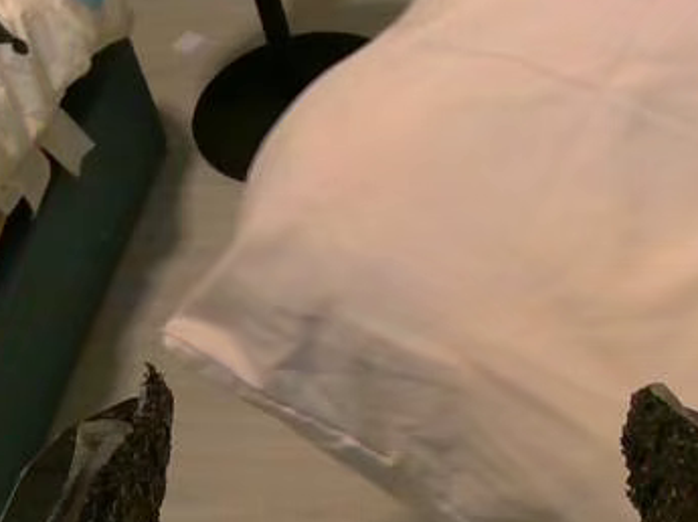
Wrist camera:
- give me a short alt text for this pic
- gripper above a pale pillow on the floor
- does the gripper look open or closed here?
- it looks open, with its two fingers wide apart.
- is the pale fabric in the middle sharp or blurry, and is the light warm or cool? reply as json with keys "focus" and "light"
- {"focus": "blurry", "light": "warm"}
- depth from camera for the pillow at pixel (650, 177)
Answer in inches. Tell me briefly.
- I'd say 11.7 inches.
